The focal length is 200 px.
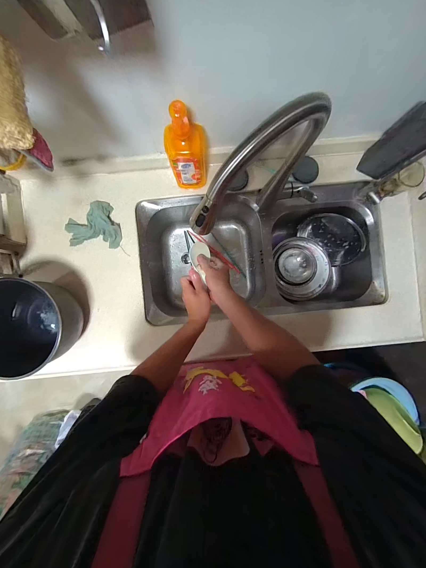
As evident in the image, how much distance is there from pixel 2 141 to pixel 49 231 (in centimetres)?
46.8

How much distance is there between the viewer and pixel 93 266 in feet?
2.039

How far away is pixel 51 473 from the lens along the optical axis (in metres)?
0.231

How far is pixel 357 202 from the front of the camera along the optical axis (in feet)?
2.139

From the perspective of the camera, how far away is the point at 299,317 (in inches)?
24.57

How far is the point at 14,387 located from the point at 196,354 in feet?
5.847

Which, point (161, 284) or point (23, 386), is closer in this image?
point (161, 284)

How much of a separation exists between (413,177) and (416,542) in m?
0.848

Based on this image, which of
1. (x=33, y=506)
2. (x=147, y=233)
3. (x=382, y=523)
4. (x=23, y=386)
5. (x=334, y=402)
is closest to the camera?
(x=382, y=523)

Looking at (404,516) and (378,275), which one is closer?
(404,516)

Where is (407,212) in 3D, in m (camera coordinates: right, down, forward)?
(0.614, -0.227, 0.638)

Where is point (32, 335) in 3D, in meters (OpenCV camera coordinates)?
(-0.503, 0.143, 0.563)

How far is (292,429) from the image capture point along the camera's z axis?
24.2 centimetres

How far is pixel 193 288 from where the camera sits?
0.504 m

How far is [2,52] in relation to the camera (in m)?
0.215

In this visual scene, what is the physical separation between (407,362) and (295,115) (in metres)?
0.951

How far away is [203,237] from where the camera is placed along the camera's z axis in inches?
32.81

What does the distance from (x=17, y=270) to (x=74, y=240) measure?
192 millimetres

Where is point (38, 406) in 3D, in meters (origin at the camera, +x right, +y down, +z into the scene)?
(-1.284, 0.899, 1.486)

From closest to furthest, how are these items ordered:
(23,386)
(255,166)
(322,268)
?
(255,166) < (322,268) < (23,386)

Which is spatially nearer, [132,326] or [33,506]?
[33,506]

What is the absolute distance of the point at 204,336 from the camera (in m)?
0.635

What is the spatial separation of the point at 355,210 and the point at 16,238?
3.522 feet
